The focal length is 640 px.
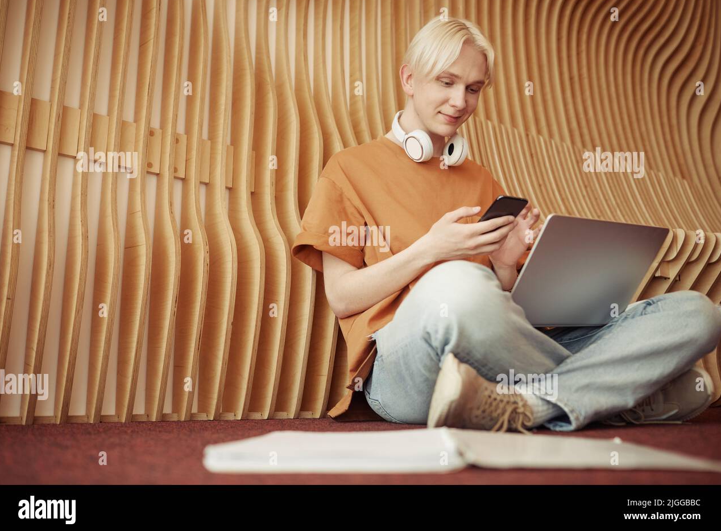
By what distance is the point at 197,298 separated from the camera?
1.74m

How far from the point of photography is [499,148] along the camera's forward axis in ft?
9.26

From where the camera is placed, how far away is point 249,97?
1.99m

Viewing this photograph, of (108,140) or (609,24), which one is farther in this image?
(609,24)

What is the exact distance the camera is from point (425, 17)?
2.77 meters

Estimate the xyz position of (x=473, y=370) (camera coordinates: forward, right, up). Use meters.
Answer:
(1.16, 0.20, -0.19)

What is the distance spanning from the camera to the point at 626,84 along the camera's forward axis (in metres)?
3.55

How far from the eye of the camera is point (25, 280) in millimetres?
1538

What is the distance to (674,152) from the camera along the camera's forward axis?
3.60 metres

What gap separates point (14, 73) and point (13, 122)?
0.44 ft

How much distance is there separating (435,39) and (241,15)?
0.77m

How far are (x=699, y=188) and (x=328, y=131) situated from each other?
7.80 feet

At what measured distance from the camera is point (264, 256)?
5.98 ft

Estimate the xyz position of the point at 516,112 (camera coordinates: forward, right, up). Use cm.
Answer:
(301, 73, 71)

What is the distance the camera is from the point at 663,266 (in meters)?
2.53

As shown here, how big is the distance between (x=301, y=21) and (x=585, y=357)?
5.06ft

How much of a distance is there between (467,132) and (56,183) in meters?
1.66

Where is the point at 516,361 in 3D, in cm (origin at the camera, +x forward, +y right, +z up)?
(125, 30, -19)

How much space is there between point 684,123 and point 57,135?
3403mm
